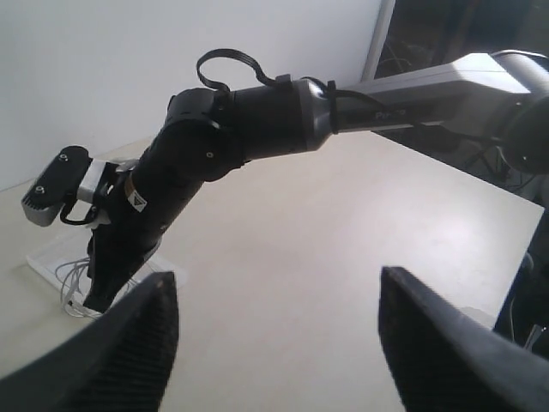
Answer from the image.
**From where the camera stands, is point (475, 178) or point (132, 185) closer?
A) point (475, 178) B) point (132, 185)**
B

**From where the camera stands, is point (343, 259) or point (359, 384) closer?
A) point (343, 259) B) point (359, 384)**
B

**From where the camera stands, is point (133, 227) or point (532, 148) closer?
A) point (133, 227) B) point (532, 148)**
B

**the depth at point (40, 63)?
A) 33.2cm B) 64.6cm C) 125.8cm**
B

